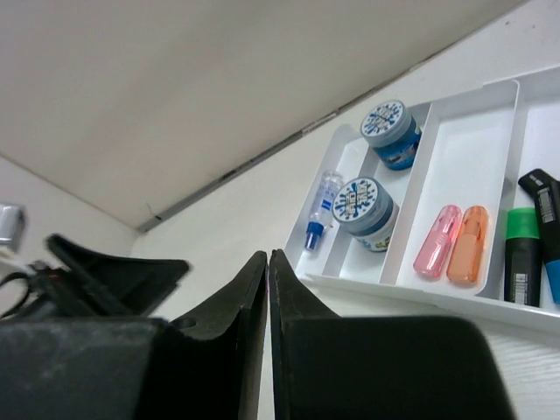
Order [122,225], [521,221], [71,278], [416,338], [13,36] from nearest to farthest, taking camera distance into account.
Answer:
[416,338] → [71,278] → [521,221] → [13,36] → [122,225]

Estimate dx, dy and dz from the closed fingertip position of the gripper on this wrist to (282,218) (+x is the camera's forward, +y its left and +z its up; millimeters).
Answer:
(440, -6, 10)

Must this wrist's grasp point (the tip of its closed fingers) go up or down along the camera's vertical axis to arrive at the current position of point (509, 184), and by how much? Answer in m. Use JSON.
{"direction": "up", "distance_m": 0.048}

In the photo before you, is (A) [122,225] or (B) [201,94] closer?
(B) [201,94]

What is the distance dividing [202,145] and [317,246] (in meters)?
0.424

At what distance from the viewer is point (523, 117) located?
0.375 meters

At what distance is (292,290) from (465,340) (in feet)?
0.219

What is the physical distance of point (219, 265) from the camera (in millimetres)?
636

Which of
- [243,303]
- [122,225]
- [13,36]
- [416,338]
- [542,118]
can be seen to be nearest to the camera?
[416,338]

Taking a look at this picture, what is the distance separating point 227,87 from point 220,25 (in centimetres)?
11.5

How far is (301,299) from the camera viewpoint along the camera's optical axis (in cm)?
9.0

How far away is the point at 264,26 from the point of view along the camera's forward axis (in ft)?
1.915

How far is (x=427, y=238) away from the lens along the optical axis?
0.372m

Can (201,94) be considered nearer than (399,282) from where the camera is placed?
No

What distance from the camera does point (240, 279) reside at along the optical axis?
10.8 centimetres

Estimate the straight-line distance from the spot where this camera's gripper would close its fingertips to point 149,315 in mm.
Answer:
190

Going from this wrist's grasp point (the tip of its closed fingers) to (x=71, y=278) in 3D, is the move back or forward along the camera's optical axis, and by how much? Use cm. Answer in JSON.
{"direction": "forward", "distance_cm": 12.5}

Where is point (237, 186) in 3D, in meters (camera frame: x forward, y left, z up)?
(0.765, 0.097, 0.057)

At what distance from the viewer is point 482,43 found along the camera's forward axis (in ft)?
1.663

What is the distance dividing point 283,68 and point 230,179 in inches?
11.37

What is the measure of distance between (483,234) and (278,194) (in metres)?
0.368

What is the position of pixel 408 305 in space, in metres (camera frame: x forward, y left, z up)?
(0.359, -0.132, -0.097)

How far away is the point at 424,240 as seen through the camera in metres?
0.373

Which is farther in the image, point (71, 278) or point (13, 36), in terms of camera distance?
point (13, 36)

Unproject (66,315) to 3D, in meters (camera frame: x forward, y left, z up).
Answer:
(0.260, 0.164, -0.078)

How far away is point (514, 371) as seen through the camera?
27.0 cm

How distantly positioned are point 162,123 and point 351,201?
52.0cm
